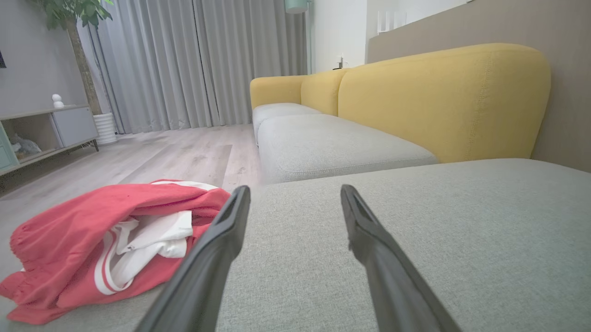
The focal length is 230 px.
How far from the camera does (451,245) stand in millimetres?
269

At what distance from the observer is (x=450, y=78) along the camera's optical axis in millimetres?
734

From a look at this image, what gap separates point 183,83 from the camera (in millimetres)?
3307

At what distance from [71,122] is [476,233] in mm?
2978

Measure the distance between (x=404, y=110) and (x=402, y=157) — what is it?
0.328 meters

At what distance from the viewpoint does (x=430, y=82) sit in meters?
0.819

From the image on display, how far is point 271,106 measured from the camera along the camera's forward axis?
2354mm

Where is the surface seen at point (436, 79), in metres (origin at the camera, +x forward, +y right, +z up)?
(0.792, 0.500, 0.347)

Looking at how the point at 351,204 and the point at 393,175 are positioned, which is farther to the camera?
the point at 393,175

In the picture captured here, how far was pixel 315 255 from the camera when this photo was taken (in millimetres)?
268

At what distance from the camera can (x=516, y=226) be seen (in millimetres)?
294

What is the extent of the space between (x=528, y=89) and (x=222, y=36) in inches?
140.68

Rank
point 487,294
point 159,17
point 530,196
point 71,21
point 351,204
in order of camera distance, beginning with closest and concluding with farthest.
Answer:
1. point 351,204
2. point 487,294
3. point 530,196
4. point 71,21
5. point 159,17

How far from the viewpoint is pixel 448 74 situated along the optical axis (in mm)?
747

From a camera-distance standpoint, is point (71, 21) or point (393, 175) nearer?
point (393, 175)

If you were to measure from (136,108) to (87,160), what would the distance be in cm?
149.8

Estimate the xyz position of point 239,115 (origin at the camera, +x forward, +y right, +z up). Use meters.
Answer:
(3.633, -0.908, 0.969)

